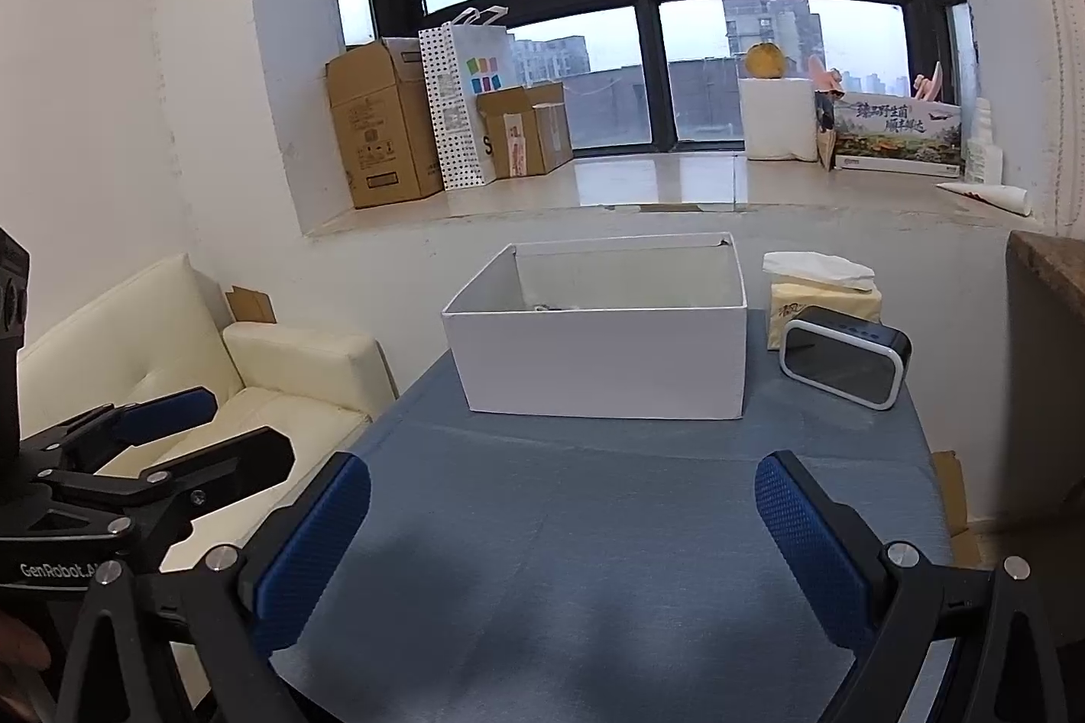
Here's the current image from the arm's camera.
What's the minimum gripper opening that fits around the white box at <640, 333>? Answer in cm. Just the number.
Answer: 27.7
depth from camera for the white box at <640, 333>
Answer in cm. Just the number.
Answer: 39.7
